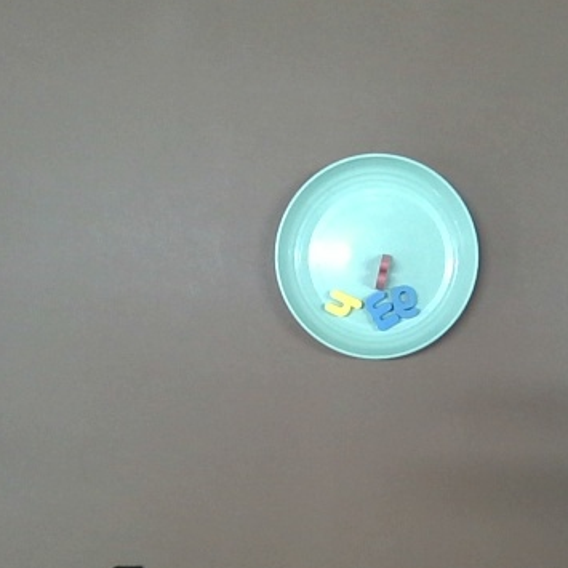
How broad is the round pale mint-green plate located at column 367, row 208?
7.8 in.
